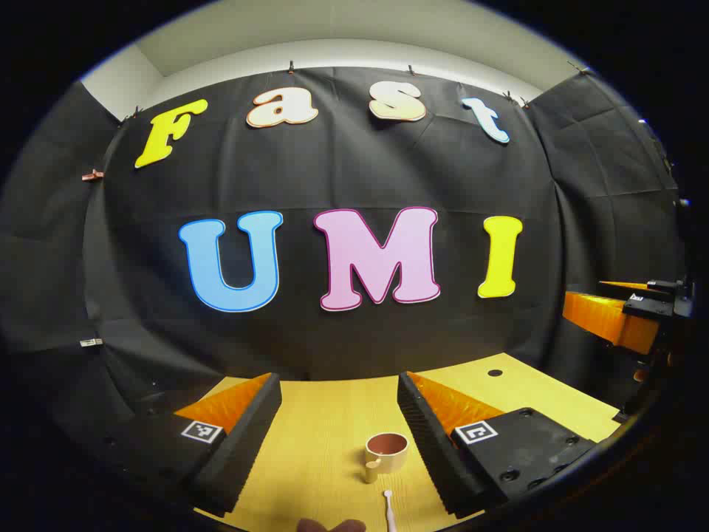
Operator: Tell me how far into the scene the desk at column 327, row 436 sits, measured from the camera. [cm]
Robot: 41.8 centimeters.
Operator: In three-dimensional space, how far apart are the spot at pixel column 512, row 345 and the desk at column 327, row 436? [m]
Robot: 0.749 meters.
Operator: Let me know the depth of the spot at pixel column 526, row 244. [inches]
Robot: 26.6 inches.
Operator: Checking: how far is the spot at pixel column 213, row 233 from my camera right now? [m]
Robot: 0.583 meters.
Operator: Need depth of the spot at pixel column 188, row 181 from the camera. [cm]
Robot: 55.3 centimeters.
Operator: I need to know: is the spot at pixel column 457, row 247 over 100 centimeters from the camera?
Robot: No.
